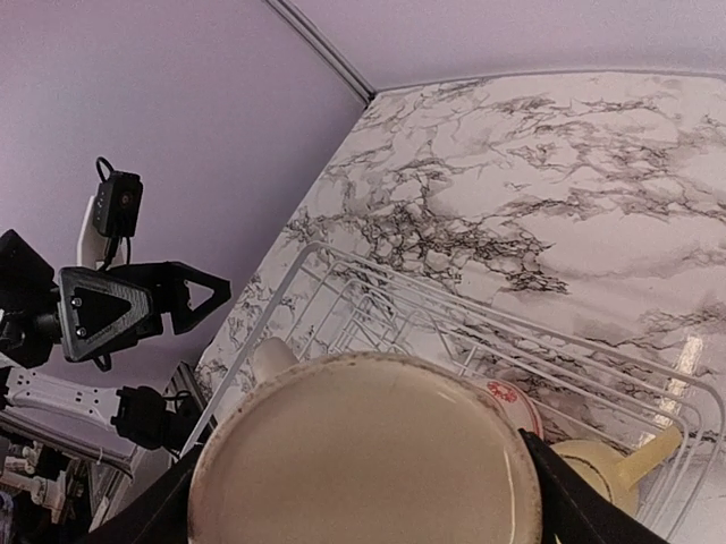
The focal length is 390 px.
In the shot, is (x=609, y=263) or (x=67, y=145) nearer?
(x=609, y=263)

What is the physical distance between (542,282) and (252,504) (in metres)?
0.340

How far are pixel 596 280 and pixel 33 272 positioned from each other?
0.496 metres

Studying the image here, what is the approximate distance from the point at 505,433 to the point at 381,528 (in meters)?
0.031

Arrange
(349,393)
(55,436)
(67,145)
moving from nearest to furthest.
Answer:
(349,393) < (67,145) < (55,436)

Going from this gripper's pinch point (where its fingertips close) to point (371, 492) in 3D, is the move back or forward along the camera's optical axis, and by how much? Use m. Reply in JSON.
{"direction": "back", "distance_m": 0.024}

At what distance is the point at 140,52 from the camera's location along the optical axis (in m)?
0.566

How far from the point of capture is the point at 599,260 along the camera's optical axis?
311 mm

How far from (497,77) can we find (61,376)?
0.967 meters

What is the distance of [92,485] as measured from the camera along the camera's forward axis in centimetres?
82.5

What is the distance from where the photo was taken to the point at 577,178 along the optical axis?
1.201 ft

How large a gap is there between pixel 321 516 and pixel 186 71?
2.513 ft

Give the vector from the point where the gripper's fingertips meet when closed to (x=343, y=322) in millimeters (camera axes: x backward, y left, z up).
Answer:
(-406, 15, -16)

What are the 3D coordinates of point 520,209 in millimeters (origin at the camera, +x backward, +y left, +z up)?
(-402, -183, 66)

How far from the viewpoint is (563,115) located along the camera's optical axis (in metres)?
0.421

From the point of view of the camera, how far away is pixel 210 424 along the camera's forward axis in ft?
1.906

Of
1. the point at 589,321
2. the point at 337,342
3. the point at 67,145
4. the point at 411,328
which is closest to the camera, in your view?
the point at 589,321

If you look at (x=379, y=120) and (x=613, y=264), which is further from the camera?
(x=379, y=120)

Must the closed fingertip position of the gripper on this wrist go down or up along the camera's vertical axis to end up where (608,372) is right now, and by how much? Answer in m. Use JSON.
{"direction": "down", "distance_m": 0.031}

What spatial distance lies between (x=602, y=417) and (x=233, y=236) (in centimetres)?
70.4

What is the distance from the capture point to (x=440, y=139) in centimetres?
55.9

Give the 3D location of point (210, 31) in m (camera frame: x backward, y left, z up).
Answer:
(-0.629, 0.280, 0.463)

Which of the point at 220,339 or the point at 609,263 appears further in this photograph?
the point at 220,339

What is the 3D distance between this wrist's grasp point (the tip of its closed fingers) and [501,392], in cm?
20.4

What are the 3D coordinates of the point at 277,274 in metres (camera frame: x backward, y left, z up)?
(-0.671, 0.133, -0.010)

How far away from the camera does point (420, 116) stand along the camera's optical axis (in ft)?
2.064

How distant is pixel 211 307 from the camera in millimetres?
317
